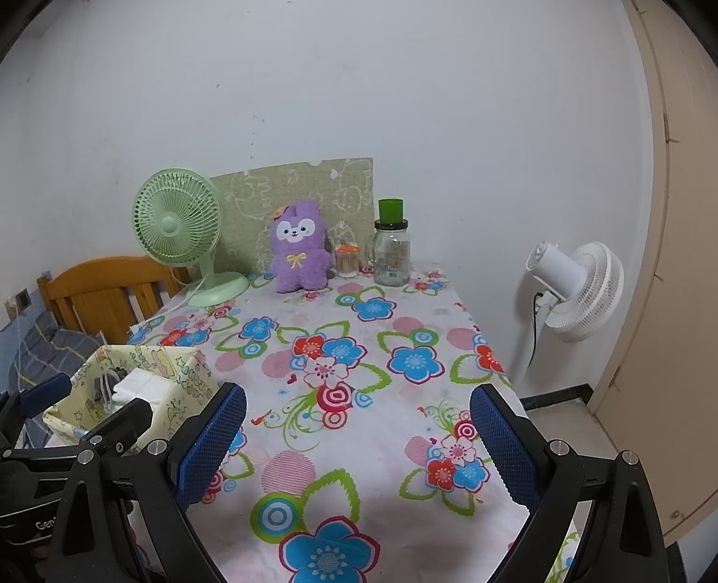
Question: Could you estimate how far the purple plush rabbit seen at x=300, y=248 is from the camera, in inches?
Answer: 24.9 in.

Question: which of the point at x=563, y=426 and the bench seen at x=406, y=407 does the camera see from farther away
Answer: The point at x=563, y=426.

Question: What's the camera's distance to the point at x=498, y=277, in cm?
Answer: 79.7 cm.

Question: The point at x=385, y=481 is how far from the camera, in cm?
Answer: 23.7 cm.

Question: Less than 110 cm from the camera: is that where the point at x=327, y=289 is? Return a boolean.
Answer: True

